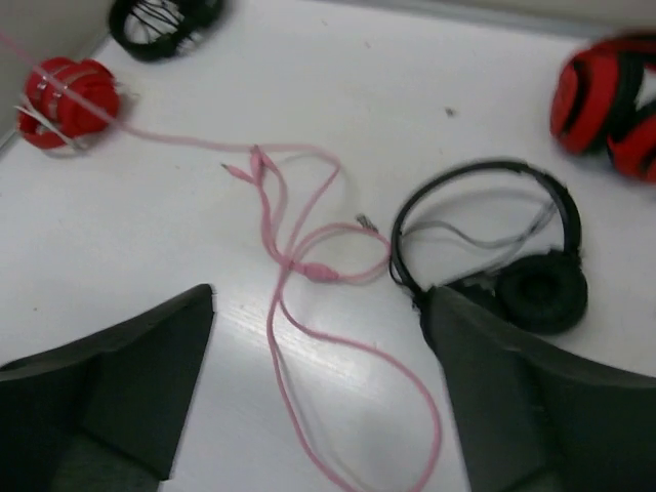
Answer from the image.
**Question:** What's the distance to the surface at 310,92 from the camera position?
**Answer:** 52.8cm

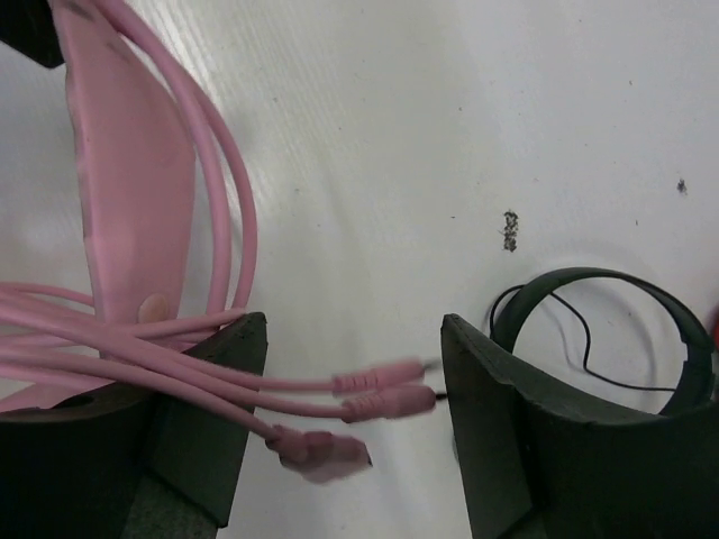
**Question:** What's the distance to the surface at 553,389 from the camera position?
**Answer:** 8.4cm

